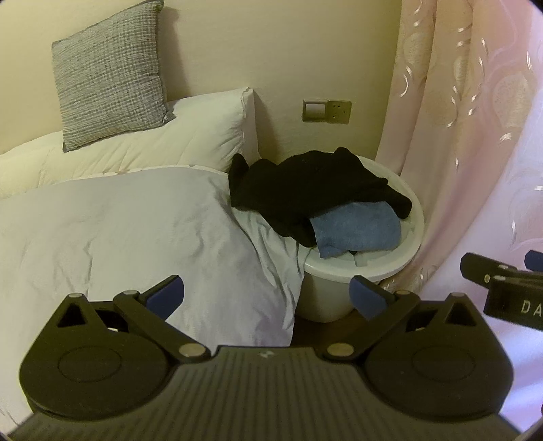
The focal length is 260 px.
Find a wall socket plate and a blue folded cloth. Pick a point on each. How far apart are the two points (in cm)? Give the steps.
Wall socket plate: pixel (330, 110), depth ≈ 78.7 cm
Blue folded cloth: pixel (356, 231), depth ≈ 53.8 cm
Offset across the image ≈ 39.3 cm
Depth offset = 78.7 − 53.8 = 24.9 cm
Distance = √(offset across the image² + depth offset²) = √(39.3² + 24.9²) = 46.5 cm
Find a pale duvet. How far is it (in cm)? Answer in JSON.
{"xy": [119, 237], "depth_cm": 50.7}
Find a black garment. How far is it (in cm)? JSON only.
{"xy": [305, 190], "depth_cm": 57.5}
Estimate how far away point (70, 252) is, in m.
0.487
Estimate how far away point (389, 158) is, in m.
0.761
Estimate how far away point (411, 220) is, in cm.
63.3
